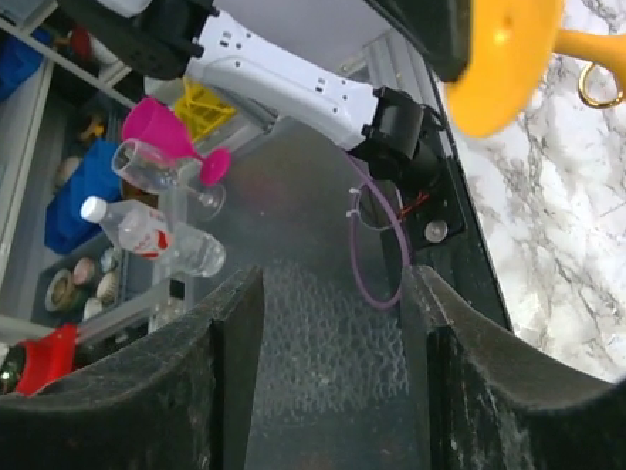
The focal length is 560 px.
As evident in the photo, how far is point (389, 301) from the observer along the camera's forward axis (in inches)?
26.47

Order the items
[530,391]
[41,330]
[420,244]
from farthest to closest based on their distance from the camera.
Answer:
[41,330] → [420,244] → [530,391]

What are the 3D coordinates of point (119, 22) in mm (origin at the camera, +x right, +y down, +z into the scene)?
(-171, -189, 500)

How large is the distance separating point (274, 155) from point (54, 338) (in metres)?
0.509

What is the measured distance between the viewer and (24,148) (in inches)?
88.37

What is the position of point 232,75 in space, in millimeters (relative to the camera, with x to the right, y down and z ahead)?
(-80, -159, 560)

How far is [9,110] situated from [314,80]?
7.772ft

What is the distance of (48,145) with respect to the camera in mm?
2839

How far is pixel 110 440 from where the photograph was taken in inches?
2.42

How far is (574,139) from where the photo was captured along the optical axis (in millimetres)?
593

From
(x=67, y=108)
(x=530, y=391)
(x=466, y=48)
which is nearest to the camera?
(x=530, y=391)

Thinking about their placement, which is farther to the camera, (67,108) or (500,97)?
(67,108)

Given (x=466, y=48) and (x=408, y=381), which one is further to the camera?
(x=408, y=381)

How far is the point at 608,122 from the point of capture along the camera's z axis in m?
0.574

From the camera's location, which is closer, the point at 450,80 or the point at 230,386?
the point at 230,386

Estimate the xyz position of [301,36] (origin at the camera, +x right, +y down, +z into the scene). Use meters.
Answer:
(-0.017, -0.309, 0.856)

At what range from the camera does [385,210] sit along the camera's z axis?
728mm

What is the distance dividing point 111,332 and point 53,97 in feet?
7.717

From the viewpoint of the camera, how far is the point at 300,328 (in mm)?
750

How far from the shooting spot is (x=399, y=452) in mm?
596

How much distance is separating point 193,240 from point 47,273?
1.939 meters

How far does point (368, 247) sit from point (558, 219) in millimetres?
244

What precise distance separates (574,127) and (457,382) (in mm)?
597
